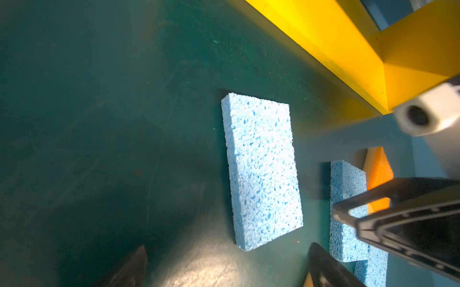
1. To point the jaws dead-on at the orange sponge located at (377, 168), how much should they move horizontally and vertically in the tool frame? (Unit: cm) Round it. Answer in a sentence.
The in-plane displacement from the gripper axis to the orange sponge located at (377, 168) amounts to 26 cm to the right and 5 cm down.
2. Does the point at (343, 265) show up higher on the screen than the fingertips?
No.
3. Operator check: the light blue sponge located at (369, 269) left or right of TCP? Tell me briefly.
Going by the photo, right.
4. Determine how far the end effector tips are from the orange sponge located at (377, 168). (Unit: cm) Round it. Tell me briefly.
About 31 cm from the orange sponge located at (377, 168).
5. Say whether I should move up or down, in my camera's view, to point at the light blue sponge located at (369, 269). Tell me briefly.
Down from the camera's view.
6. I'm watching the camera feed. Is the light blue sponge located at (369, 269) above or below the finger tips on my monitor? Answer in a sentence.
In the photo, the light blue sponge located at (369, 269) is below the finger tips.
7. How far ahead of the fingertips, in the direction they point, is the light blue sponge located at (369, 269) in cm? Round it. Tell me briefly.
Approx. 8 cm.
